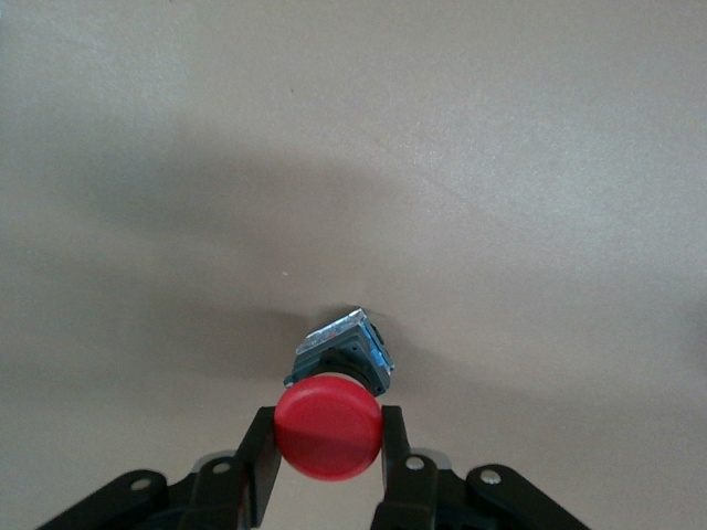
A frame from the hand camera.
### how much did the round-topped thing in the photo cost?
i can't tell its price from a photo.

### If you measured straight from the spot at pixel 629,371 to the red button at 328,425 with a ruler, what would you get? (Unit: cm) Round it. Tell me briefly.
Roughly 17 centimetres.

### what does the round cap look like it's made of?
probably plastic

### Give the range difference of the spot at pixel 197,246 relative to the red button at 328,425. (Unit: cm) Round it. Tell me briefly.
Around 7 centimetres deeper.

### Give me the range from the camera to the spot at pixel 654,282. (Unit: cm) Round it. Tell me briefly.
21 centimetres from the camera.

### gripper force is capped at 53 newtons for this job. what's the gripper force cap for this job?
it's capped at 53 newtons.

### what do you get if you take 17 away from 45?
you get 28.

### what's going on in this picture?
a red push button with a bluish-grey base sits between two black gripper fingers, over a plain greyish surface.

